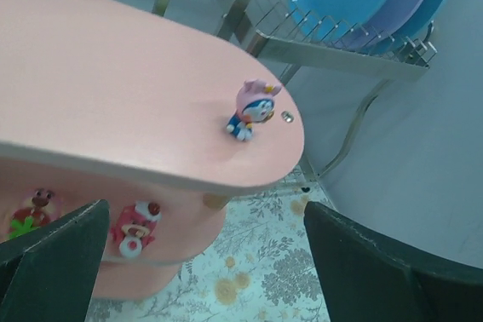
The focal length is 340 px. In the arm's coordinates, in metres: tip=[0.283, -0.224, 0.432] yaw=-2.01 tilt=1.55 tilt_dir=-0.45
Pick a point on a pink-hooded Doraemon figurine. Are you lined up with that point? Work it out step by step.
Pink-hooded Doraemon figurine: at (255, 101)
Spot straight below the gripper: (163, 255)
Error right in the image ≈ 0.045 m
Error up in the image ≈ 0.109 m
Image right, in the arm's axes = (cos(yaw), sin(yaw)) = (cos(-2.01), sin(-2.01)) = (-0.425, -0.905)
Image up, in the arm's axes = (-sin(yaw), cos(yaw)) = (0.905, -0.425)
Move = error right · image right + error up · image up = 0.045 · (-0.425, -0.905) + 0.109 · (0.905, -0.425) = (0.080, -0.087) m
New position = tip + move = (0.283, -0.224) + (0.080, -0.087) = (0.363, -0.311) m
Distance to move = √(0.080² + (-0.087)²) = 0.118 m
Lined up (within 0.02 m)? 0.118 ≥ 0.02, so no
